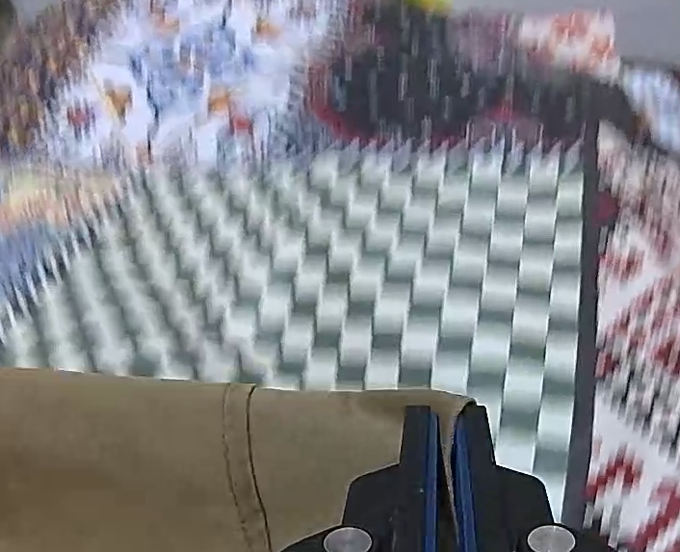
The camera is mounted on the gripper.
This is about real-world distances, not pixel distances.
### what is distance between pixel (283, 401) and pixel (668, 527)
0.132 m

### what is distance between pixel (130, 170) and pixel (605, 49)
0.460 m

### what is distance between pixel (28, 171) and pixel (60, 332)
0.213 m

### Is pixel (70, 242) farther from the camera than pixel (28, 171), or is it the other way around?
Pixel (28, 171)

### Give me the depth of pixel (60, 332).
0.265 m

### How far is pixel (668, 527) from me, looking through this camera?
0.162 m

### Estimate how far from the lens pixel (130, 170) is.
0.393 m

